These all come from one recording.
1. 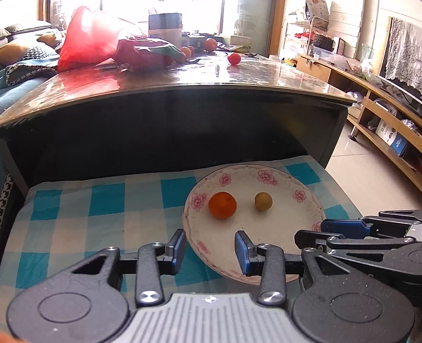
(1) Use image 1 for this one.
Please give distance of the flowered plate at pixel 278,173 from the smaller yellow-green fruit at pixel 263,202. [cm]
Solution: It's about 5.8 cm.
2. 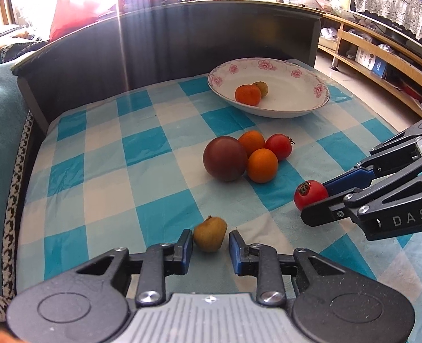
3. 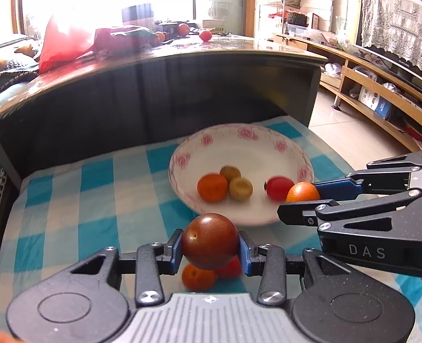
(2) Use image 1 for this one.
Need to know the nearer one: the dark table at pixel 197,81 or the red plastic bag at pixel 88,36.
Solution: The dark table is the nearer one.
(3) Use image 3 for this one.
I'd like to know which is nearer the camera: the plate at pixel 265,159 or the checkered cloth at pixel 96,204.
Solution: the checkered cloth
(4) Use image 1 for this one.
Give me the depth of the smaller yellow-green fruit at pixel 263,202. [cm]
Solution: It's roughly 26.9 cm from the lens.
